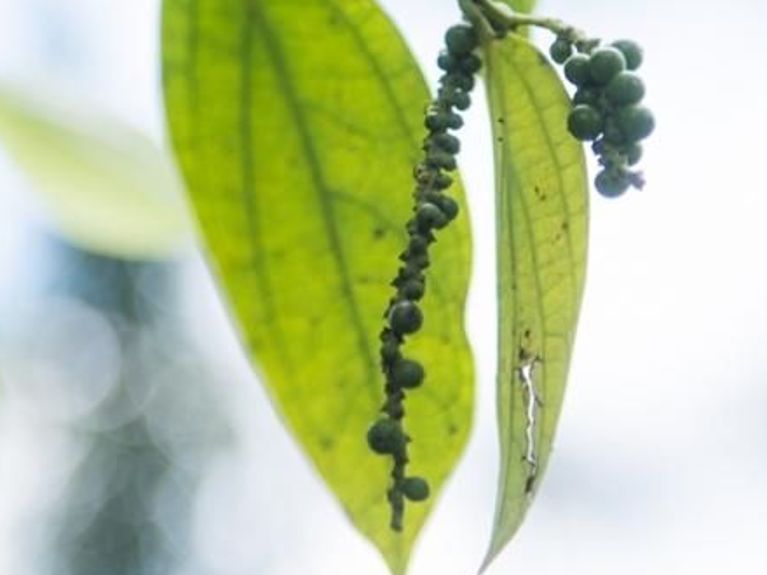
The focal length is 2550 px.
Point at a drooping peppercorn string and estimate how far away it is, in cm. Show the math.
Pixel: (419, 260)
Edges: (391, 525), (461, 23)
Size in pixels = sqrt((461 - 391)**2 + (525 - 23)**2) = 507 px
Real size ~ 8.7 cm
Depth = focal length * real size / size in pixels = 2550 * 8.7 / 507 = 43.8 cm
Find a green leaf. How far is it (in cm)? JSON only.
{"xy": [311, 196], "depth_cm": 50.0}
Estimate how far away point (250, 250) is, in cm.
49.7
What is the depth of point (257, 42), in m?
0.502
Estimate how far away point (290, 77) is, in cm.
50.0
